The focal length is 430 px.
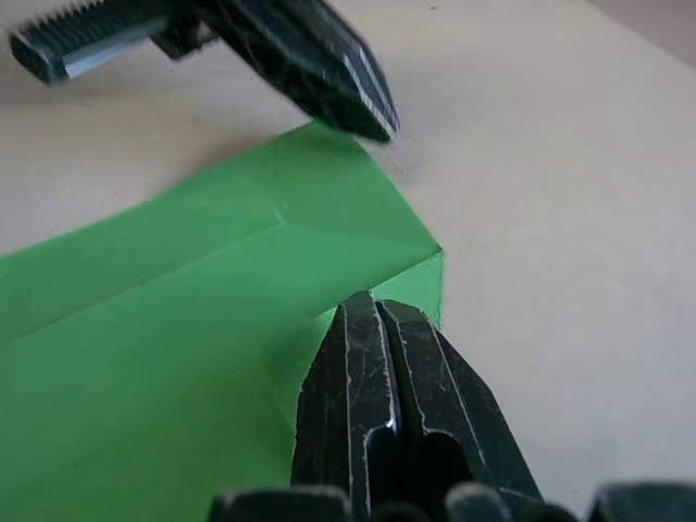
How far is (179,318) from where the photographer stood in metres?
0.108

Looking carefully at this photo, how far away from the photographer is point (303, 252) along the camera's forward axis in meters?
0.122

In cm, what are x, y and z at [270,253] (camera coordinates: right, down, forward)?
(-2.2, -0.1, 12.2)

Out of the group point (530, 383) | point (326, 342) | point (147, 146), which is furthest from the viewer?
point (147, 146)

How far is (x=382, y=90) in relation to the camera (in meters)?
0.137

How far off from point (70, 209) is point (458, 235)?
0.420 ft

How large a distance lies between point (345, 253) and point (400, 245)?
19mm

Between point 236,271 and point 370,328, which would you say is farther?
point 236,271

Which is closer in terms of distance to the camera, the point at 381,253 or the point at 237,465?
the point at 237,465

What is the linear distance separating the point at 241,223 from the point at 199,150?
48mm

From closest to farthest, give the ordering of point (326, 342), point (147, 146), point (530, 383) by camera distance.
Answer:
point (326, 342), point (530, 383), point (147, 146)

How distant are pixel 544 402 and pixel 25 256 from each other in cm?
14.9

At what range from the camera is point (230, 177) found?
5.39 inches

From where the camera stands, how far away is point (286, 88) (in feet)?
0.446

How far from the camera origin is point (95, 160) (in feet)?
0.489

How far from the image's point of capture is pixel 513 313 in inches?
4.92

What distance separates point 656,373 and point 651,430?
16 mm

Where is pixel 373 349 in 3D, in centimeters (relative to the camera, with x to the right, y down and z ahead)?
(0.4, 1.5, 7.2)

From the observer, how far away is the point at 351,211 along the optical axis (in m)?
0.132

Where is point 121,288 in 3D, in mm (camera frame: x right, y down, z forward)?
(-61, 8, 114)

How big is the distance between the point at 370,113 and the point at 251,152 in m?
0.044

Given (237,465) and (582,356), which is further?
(582,356)

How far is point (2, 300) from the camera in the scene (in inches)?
4.40
